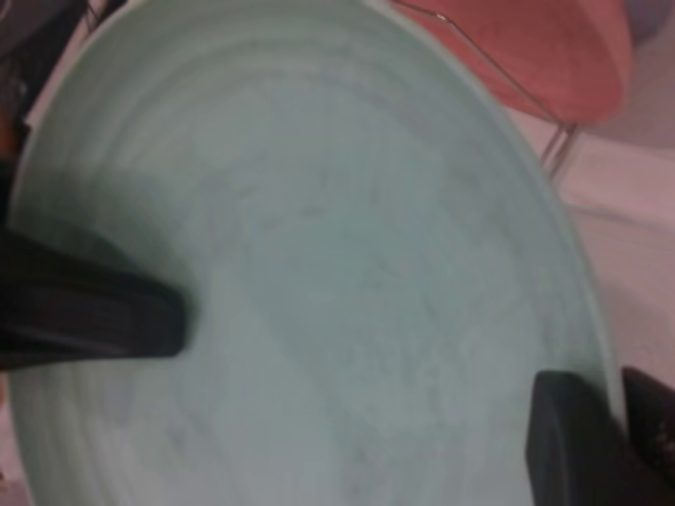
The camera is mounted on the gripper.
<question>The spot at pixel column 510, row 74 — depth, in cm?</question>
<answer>30.3 cm</answer>
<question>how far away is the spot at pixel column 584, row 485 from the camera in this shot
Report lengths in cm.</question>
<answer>8.7 cm</answer>
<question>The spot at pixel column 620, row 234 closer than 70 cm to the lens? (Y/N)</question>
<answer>Y</answer>
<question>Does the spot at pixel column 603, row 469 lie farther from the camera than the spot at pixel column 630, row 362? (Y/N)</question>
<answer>N</answer>
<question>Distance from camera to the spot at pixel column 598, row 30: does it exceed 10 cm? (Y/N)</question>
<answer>Y</answer>
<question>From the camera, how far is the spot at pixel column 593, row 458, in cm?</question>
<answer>9.3 cm</answer>
